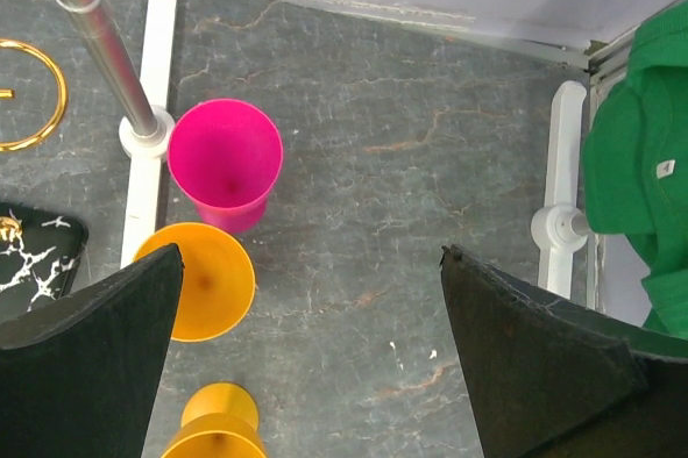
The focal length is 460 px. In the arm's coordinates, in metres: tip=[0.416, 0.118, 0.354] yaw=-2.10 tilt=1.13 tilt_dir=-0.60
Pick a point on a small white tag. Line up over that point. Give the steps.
Small white tag: at (666, 169)
Where the gripper would land: (261, 299)
Offset right in the image ≈ 0.299 m
Offset up in the image ≈ 0.091 m
Image right, in the arm's axes = (cos(yaw), sin(yaw)) = (cos(-2.10), sin(-2.10)) = (-0.505, -0.863)
Image up, in the arm's axes = (-sin(yaw), cos(yaw)) = (0.863, -0.505)
Move = offset right × image right + offset up × image up = 0.299 × (-0.505, -0.863) + 0.091 × (0.863, -0.505) = (-0.072, -0.304) m
Target = tip + move = (0.416, 0.118) + (-0.072, -0.304) = (0.344, -0.186) m
Length of the move = √((-0.072)² + (-0.304)²) = 0.312 m
Already lined up (within 0.02 m)? 0.312 ≥ 0.02, so no
